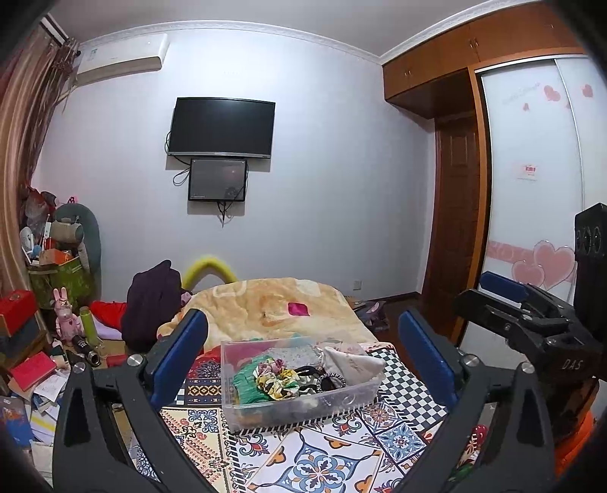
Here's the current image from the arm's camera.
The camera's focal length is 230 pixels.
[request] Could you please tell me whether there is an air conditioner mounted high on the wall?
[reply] Yes, there is.
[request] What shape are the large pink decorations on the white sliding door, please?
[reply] Heart-shaped.
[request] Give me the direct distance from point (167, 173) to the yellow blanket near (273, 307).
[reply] 4.0 feet
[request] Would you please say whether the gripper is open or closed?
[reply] It is open.
